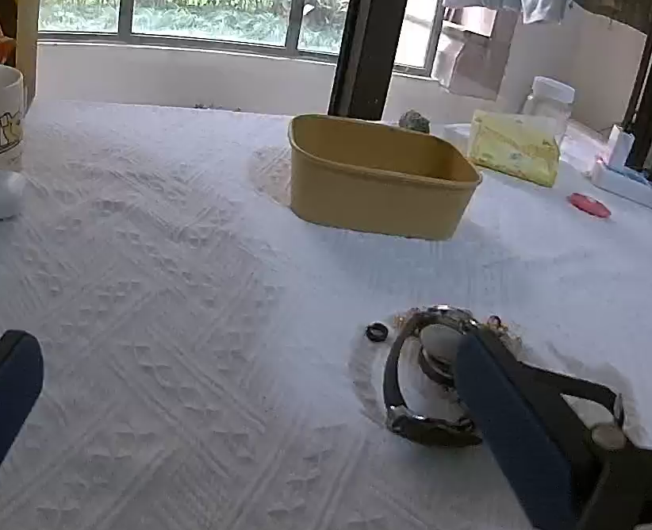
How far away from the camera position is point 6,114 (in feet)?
0.979

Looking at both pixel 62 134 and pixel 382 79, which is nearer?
pixel 62 134

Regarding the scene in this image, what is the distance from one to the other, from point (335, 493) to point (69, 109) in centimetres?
48.7

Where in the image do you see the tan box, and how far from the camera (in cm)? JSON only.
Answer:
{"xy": [377, 186], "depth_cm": 36.1}

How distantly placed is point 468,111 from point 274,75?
41.21 inches

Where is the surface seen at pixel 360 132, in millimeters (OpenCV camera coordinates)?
(35, -125, 452)

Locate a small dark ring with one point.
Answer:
(377, 331)

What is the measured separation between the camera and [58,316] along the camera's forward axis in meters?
0.237

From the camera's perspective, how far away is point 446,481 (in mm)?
216

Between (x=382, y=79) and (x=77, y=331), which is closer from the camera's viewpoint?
(x=77, y=331)

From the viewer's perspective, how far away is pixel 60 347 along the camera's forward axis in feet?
0.726

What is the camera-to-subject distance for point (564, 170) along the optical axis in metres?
0.643

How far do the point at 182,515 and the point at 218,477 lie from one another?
0.99 inches

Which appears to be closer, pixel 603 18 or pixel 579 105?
pixel 603 18

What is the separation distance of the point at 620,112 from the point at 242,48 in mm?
1885

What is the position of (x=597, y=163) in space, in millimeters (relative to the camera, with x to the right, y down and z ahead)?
(406, -130, 630)

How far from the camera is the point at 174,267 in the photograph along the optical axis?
301 mm

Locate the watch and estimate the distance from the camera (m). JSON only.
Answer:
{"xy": [413, 385], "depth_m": 0.266}

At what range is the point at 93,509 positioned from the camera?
0.526 feet

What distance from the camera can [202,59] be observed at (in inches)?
73.14
